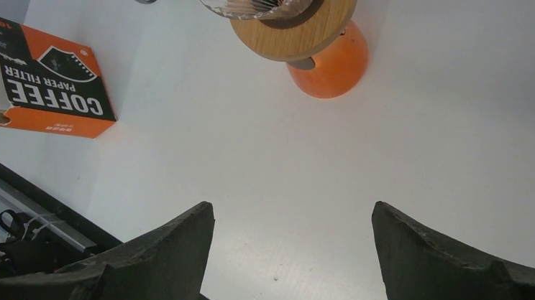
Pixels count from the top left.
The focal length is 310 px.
Measured only along the gripper's pointing direction, how far away from the fingertips is the box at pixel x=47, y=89?
=> 238 mm
Am I to the right of the box, meaning I should slide left?
=> yes
